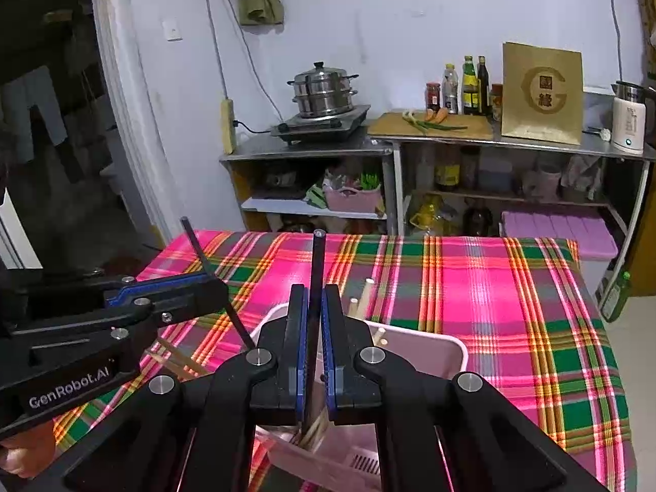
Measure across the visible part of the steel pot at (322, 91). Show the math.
True span ≈ 22.9 cm
Edge pixels: (294, 93), (350, 84)
Span in pixels = √((350 − 294)² + (93 − 84)²) = 57 px
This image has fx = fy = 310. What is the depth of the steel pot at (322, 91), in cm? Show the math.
Depth = focal length × true span ÷ span in pixels = 310 × 22.9 ÷ 57 = 124.5 cm
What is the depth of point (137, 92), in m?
0.96
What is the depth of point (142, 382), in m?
0.33
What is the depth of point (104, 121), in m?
2.46
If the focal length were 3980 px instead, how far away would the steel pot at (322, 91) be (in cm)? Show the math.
Depth = focal length × true span ÷ span in pixels = 3980 × 22.9 ÷ 57 = 1599.0 cm
